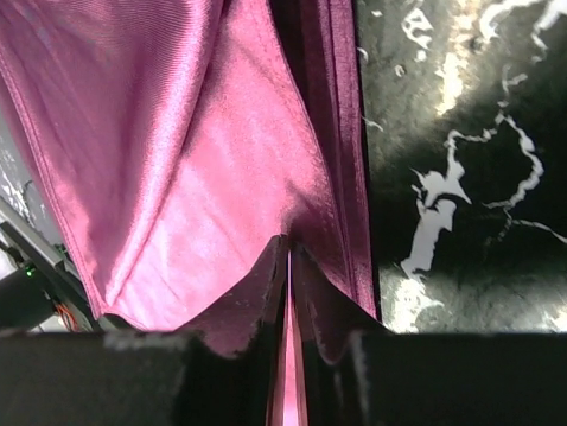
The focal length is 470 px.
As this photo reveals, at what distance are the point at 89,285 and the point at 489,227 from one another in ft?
0.935

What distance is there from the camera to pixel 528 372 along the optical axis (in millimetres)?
32

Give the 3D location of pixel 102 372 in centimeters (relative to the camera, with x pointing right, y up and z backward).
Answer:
(-1.3, -1.1, -3.3)

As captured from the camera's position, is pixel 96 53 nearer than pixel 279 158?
No

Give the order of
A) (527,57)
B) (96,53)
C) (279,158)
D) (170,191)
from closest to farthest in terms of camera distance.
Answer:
(527,57) < (279,158) < (96,53) < (170,191)

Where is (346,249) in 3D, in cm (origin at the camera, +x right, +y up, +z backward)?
(1.7, -1.0, -12.9)

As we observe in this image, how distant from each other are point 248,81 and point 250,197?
0.042 m

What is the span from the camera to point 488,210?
9.7cm

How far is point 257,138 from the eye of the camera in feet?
0.422

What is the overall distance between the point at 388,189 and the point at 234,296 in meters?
0.045

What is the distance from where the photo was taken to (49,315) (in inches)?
19.82

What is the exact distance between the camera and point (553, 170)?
0.273 ft

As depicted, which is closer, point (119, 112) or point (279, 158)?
point (279, 158)

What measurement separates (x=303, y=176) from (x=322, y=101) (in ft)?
0.075

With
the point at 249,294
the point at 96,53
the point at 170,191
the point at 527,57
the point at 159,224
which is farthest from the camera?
the point at 159,224

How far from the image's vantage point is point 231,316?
0.086m

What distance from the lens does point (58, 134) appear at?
246 millimetres

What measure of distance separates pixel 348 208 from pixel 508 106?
4.9 centimetres

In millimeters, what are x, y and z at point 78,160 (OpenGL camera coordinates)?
(-108, 28, -244)

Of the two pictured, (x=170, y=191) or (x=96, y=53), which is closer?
(x=96, y=53)

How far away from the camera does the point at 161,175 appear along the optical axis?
173 millimetres

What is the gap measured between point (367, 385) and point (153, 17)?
12.0 centimetres

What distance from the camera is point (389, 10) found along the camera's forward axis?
8.8cm
